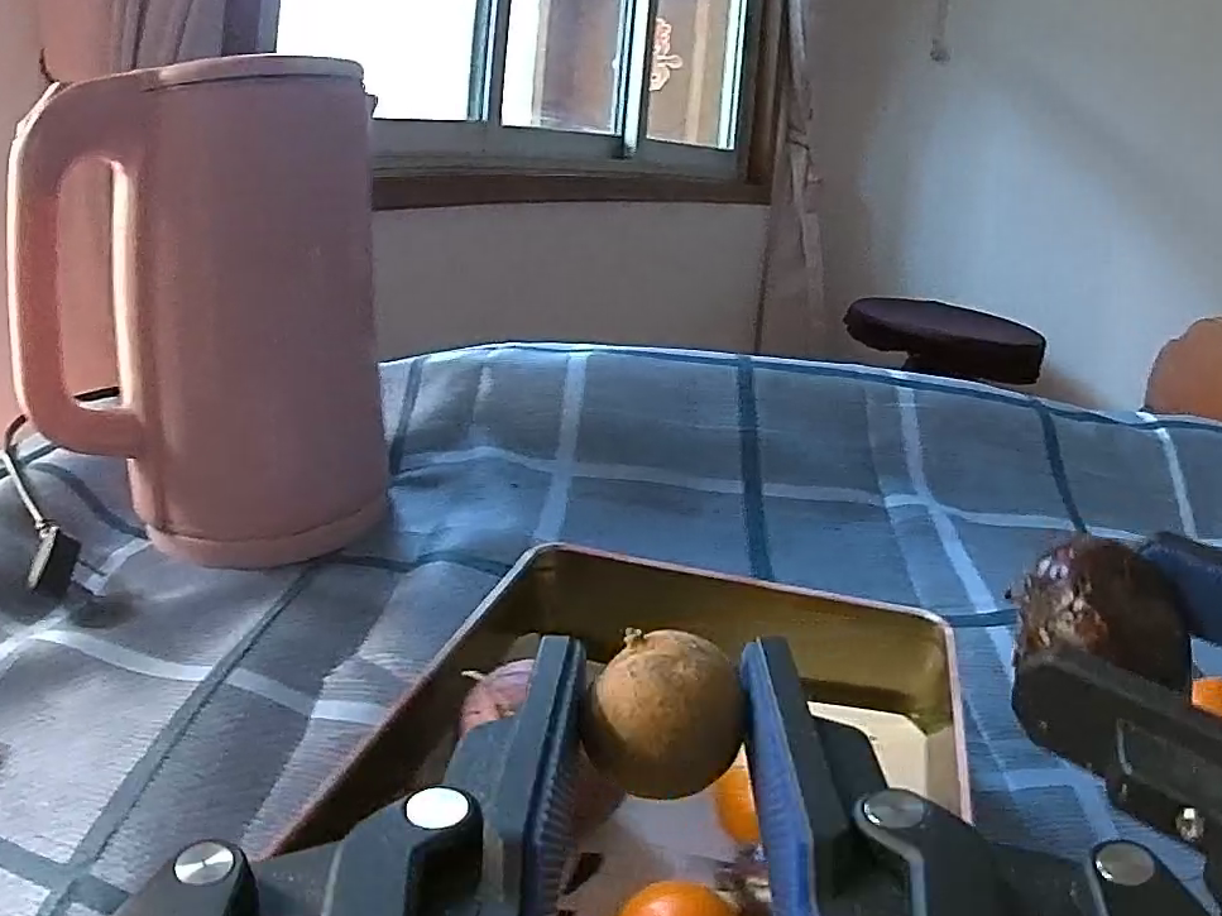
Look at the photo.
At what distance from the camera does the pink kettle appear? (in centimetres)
30.5 centimeters.
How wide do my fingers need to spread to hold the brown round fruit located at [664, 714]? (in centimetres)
2.2 centimeters.
